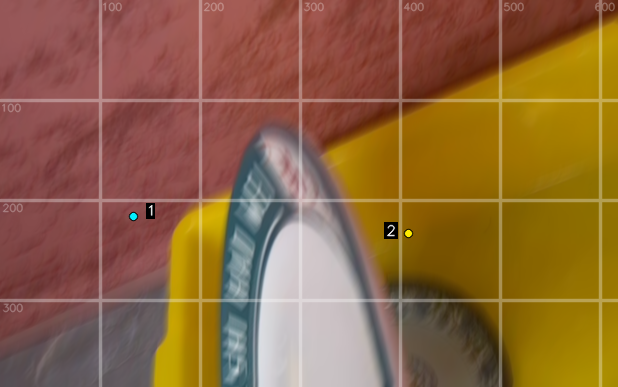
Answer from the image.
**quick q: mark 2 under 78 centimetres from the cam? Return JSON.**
{"result": true}

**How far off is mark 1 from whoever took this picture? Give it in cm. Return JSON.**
{"result_cm": 46}

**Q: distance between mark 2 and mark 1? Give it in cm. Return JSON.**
{"result_cm": 24}

